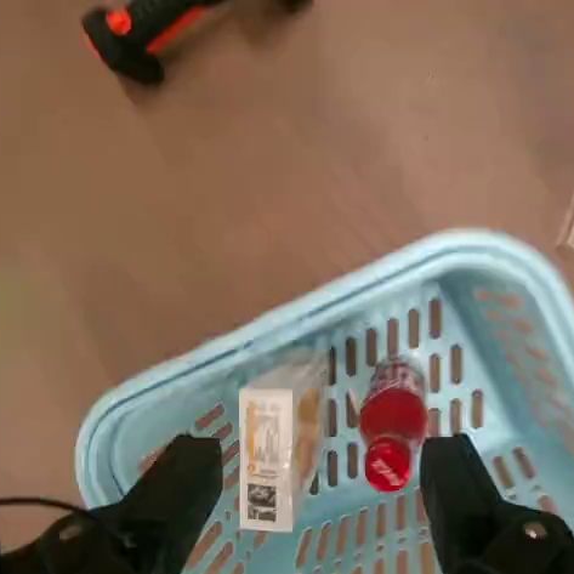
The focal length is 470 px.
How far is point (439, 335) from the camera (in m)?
0.44
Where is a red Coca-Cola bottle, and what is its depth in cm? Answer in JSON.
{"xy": [392, 415], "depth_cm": 31.9}
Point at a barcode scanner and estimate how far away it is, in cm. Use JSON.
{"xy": [128, 35], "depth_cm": 38.1}
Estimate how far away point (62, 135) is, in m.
0.47
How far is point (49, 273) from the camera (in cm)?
48.4
